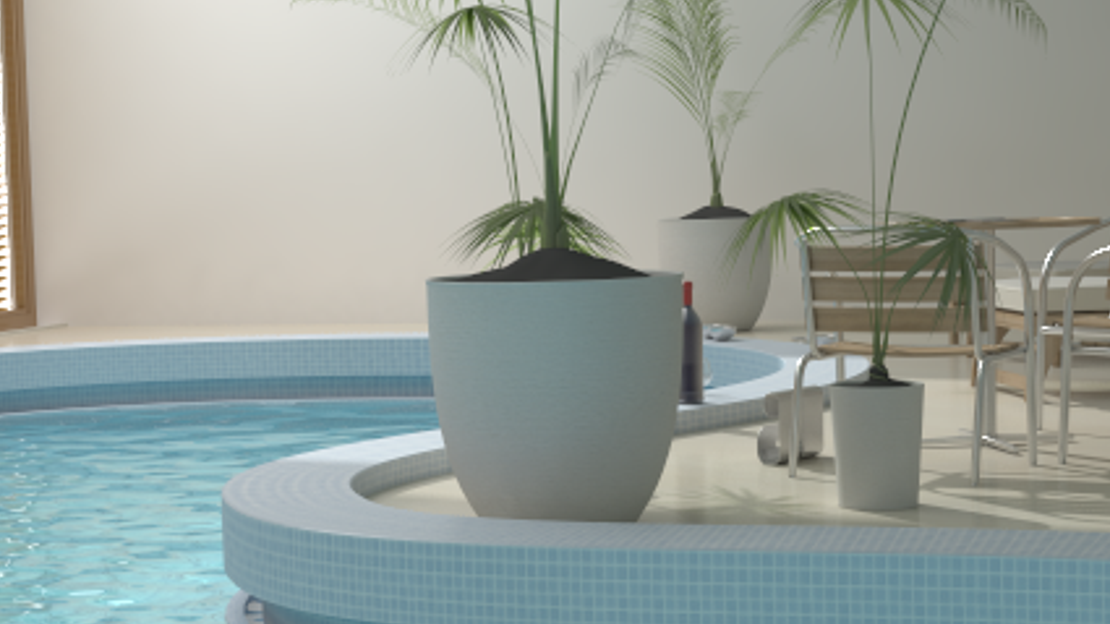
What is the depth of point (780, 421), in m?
7.16
